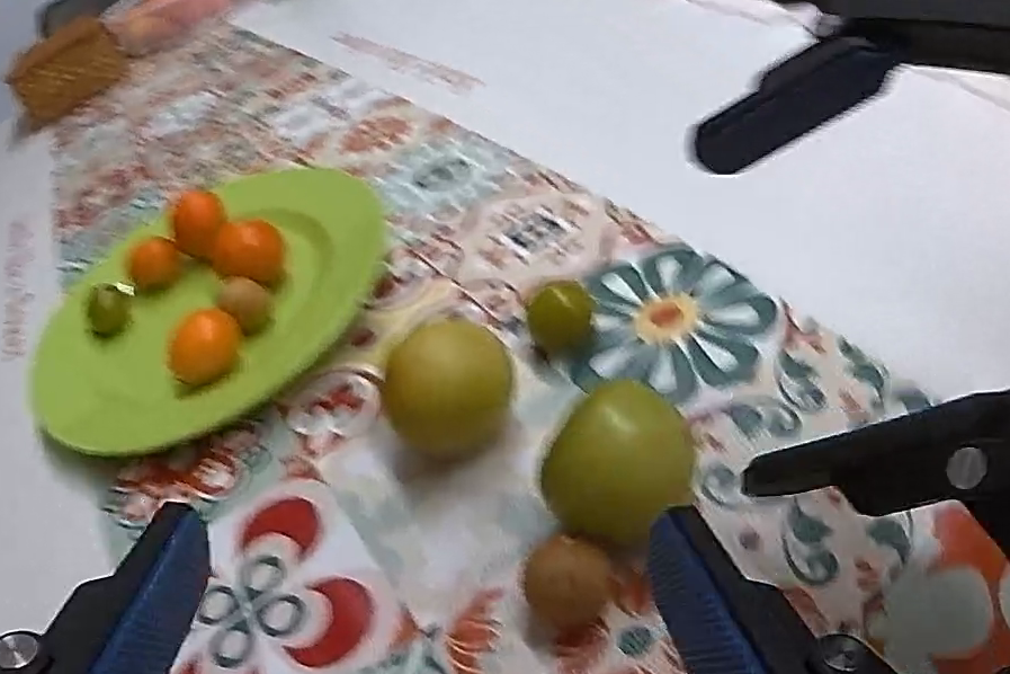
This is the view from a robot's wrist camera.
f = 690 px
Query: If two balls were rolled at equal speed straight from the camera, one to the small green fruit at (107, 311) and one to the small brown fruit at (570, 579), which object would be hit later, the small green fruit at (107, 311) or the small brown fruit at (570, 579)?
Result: the small green fruit
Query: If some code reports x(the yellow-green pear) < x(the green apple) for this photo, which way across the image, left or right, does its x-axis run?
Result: right
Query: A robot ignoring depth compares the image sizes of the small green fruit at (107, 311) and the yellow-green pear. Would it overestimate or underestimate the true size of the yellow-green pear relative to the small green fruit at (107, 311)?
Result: overestimate
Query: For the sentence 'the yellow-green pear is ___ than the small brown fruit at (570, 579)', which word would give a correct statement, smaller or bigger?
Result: bigger
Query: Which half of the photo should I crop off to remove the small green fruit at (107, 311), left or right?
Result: left
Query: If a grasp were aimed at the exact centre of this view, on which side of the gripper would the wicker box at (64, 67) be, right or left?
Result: left
